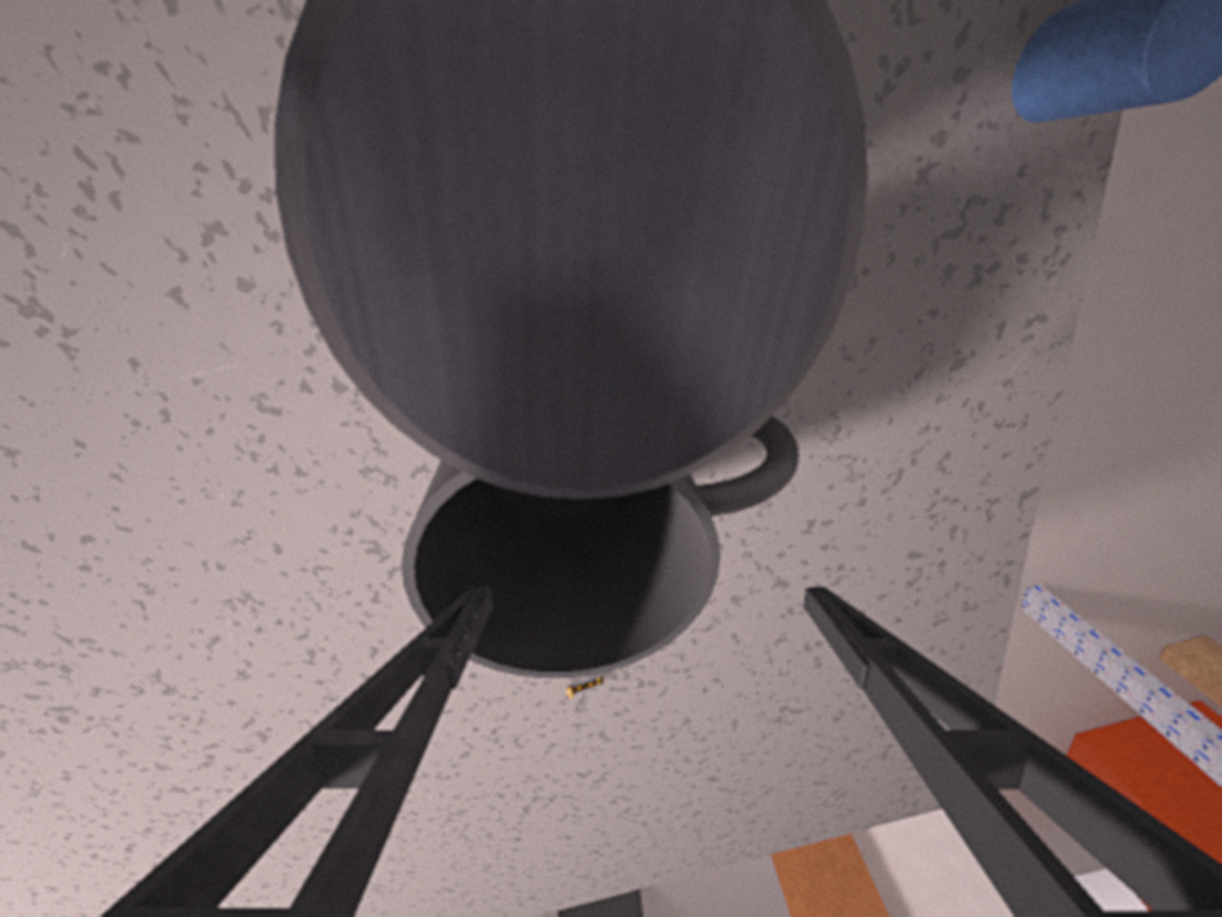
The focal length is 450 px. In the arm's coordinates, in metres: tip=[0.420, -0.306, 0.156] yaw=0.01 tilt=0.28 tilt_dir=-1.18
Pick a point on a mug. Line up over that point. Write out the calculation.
Mug: at (579, 562)
Where the gripper would land: (618, 468)
Offset right in the image ≈ -0.020 m
Offset up in the image ≈ -0.025 m
Image right, in the arm's axes = (cos(yaw), sin(yaw)) = (cos(0.01), sin(0.01)) = (1.000, 0.010)
Image up, in the arm's axes = (-sin(yaw), cos(yaw)) = (-0.010, 1.000)
Move = offset right × image right + offset up × image up = -0.020 × (1.000, 0.010) + (-0.025) × (-0.010, 1.000) = (-0.020, -0.025) m
New position = tip + move = (0.420, -0.306) + (-0.020, -0.025) = (0.400, -0.331) m
Length of the move = √((-0.020)² + (-0.025)²) = 0.032 m
Lined up before the move (within 0.02 m)? 0.032 ≥ 0.02, so no
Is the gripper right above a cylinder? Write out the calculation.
Cylinder: at (1117, 58)
Where the gripper would land: (618, 468)
Offset right in the image ≈ 0.131 m
Offset up in the image ≈ 0.136 m
Image right, in the arm's axes = (cos(yaw), sin(yaw)) = (cos(0.01), sin(0.01)) = (1.000, 0.010)
Image up, in the arm's axes = (-sin(yaw), cos(yaw)) = (-0.010, 1.000)
Move = offset right × image right + offset up × image up = 0.131 × (1.000, 0.010) + 0.136 × (-0.010, 1.000) = (0.130, 0.137) m
New position = tip + move = (0.420, -0.306) + (0.130, 0.137) = (0.550, -0.169) m
Length of the move = √(0.130² + 0.137²) = 0.189 m
Lined up (within 0.02 m)? 0.189 ≥ 0.02, so no
